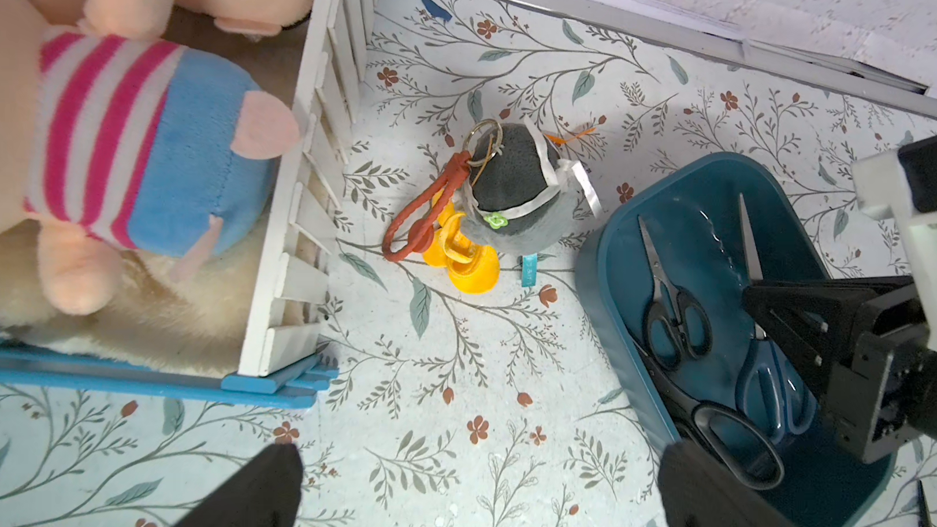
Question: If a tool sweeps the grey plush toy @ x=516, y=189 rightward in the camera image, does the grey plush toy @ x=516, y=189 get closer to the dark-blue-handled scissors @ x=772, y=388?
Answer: yes

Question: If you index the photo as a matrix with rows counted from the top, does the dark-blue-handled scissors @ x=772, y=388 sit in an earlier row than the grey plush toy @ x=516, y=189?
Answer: no

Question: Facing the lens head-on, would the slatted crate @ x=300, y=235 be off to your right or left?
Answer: right

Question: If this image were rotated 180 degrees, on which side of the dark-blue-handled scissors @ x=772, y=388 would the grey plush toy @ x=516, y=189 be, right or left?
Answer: right

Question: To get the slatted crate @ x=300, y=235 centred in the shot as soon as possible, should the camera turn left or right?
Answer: left

